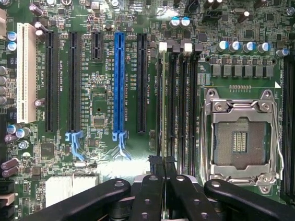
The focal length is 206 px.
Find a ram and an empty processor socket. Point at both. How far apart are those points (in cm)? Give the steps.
Ram: at (164, 100), depth ~ 19.1 cm
Empty processor socket: at (241, 140), depth ~ 19.8 cm
Gap in the image plane ~ 8.4 cm
Depth gap = 19.8 - 19.1 = 0.7 cm
Total distance = sqrt(gap in the image plane**2 + depth gap**2) = sqrt(8.4**2 + 0.7**2) = 8.4 cm
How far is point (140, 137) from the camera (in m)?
0.195
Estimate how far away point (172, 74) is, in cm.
19.4
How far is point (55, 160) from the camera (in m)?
0.191
